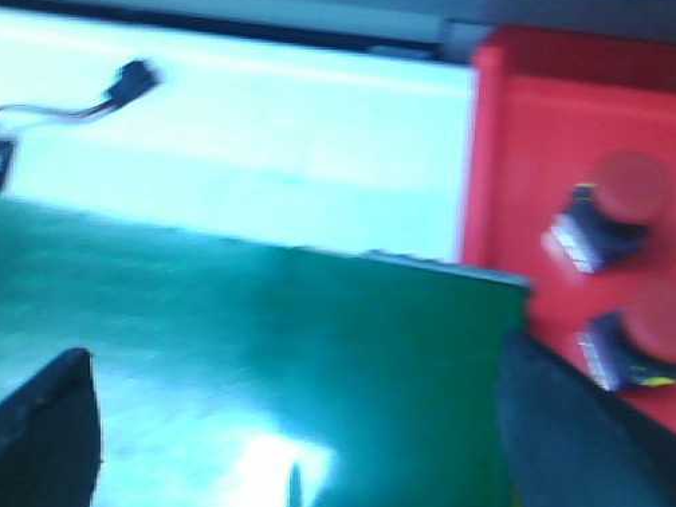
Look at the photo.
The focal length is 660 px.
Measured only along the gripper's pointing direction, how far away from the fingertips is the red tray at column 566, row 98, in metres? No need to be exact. 0.33
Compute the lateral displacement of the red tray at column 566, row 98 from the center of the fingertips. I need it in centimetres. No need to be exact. 17 to the right
